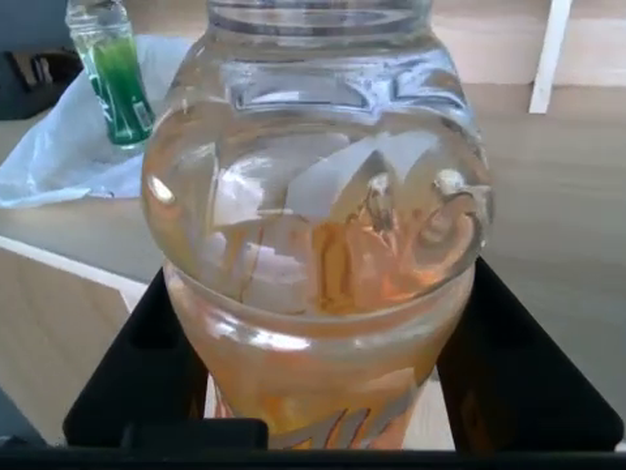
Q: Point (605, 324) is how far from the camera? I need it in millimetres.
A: Roughly 275 mm.
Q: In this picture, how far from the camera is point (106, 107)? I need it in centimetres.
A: Roughly 51.5 cm.
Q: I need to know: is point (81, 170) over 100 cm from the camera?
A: No.
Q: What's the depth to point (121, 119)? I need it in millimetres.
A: Roughly 522 mm.
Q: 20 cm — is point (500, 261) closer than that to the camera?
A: No.
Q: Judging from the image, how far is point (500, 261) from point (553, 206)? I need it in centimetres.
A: Roughly 9.0 cm.
